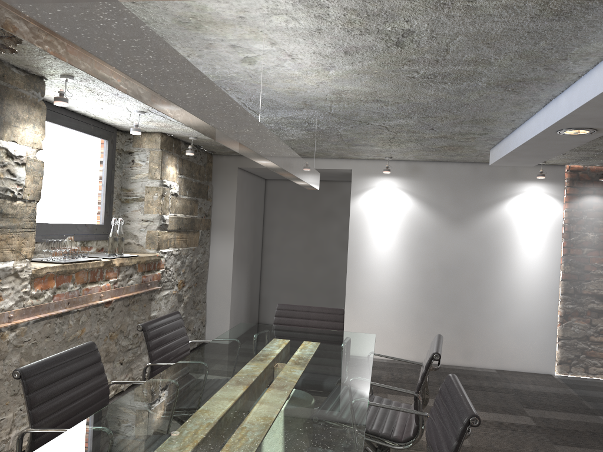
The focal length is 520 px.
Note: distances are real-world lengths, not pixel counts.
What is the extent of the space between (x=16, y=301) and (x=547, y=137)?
325 cm

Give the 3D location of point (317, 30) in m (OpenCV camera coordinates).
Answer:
(0.06, -0.77, 2.05)

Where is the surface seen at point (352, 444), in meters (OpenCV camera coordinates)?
(0.16, 0.68, 1.63)

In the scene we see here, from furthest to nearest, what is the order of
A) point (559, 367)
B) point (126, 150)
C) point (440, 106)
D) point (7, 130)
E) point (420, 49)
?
point (559, 367) > point (126, 150) > point (440, 106) > point (7, 130) > point (420, 49)

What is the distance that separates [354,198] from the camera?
18.7ft

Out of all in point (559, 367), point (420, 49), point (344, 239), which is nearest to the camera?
point (420, 49)

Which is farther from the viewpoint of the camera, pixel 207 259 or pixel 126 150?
pixel 207 259

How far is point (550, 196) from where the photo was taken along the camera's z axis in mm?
5367

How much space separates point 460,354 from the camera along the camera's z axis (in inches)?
216

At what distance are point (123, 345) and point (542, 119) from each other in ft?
11.0

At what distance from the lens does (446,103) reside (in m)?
3.07

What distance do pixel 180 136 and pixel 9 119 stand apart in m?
2.09

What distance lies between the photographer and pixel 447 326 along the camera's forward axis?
5518 millimetres

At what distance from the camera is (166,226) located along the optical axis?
477 cm

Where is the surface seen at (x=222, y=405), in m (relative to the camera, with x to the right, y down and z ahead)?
(-0.29, 0.66, 1.92)

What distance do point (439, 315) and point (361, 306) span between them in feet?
2.70

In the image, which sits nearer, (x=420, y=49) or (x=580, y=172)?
(x=420, y=49)

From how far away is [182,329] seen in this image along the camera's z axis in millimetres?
3079

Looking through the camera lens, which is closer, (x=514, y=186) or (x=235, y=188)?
(x=514, y=186)

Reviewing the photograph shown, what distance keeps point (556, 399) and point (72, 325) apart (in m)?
3.94

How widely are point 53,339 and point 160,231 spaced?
5.28ft

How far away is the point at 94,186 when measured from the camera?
4271mm

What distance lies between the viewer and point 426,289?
556cm
